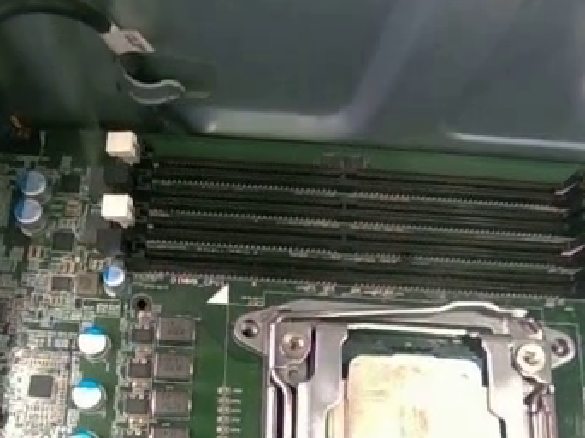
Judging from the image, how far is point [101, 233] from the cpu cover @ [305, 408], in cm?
7.4 centimeters

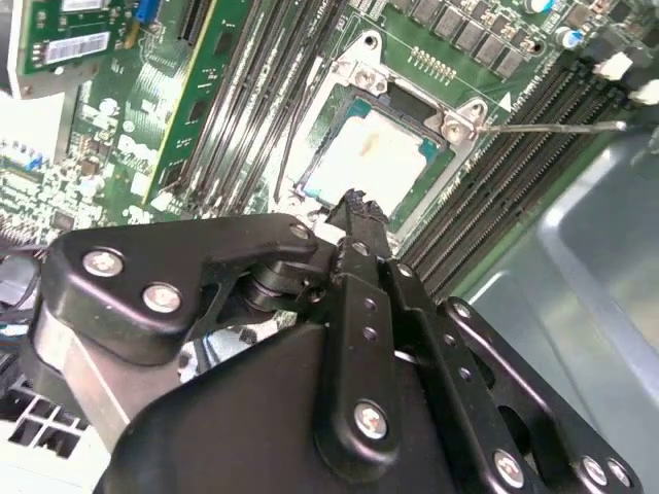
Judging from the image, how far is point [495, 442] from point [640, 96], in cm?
16.1 centimeters

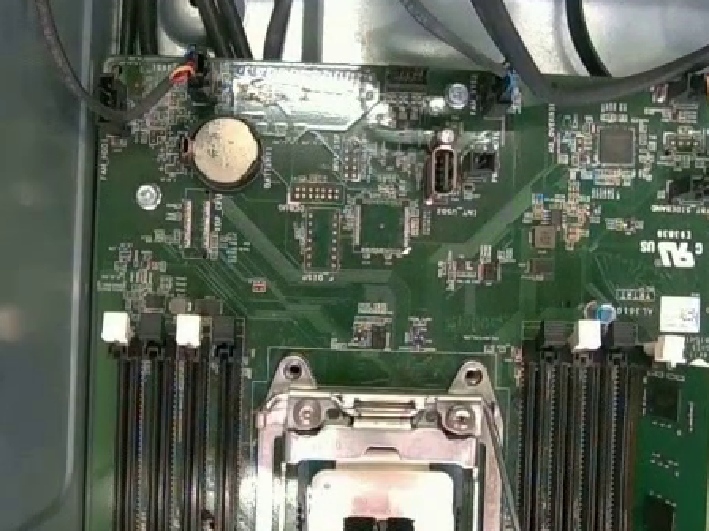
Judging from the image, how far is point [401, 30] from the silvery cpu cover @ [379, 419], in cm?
12.9 centimeters

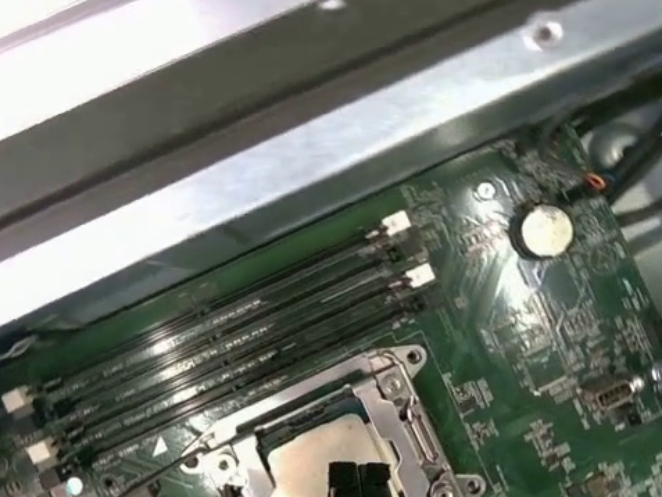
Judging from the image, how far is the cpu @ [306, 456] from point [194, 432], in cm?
4.3 centimeters

